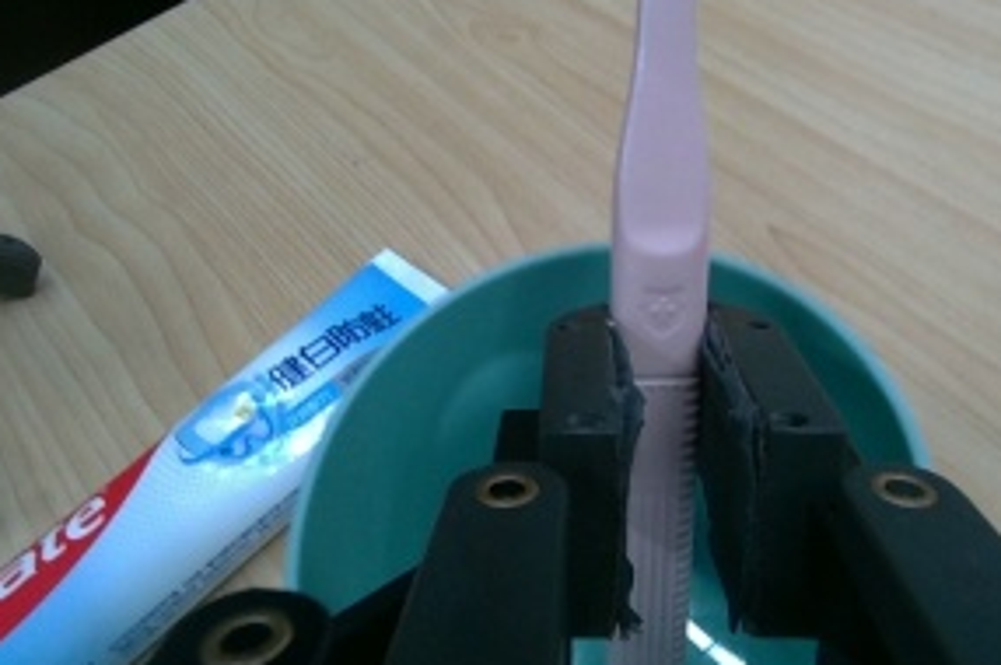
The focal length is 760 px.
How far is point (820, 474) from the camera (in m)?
0.075
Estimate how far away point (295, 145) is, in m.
0.312
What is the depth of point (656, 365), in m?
0.095
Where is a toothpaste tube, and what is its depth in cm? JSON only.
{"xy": [26, 649], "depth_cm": 17.4}
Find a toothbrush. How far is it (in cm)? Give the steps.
Position in the image: (659, 194)
Edge pixels: (616, 323), (700, 326)
Size in pixels = √((700 − 616)² + (326 − 323)²) = 84 px
Physical size ≈ 1.0 cm
Distance = focal length × physical size ÷ size in pixels = 760 × 1.0 ÷ 84 = 9.0 cm
